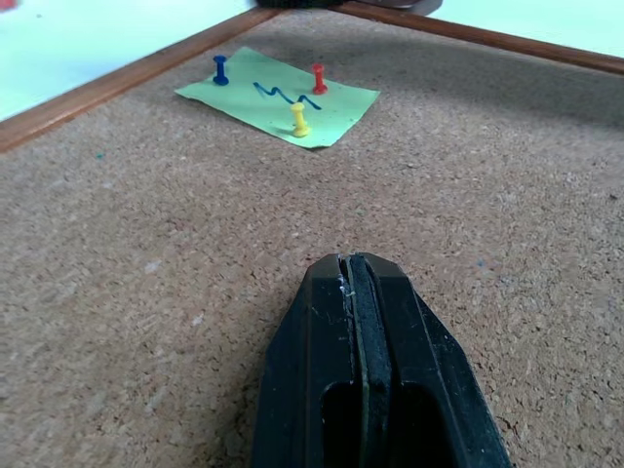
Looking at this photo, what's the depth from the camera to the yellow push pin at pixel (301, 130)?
0.158 m.
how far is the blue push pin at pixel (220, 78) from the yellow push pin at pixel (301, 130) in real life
0.061 m.
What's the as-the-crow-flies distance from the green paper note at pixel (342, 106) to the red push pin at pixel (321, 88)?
0.017 m.
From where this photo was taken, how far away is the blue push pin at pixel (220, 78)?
0.188 m.
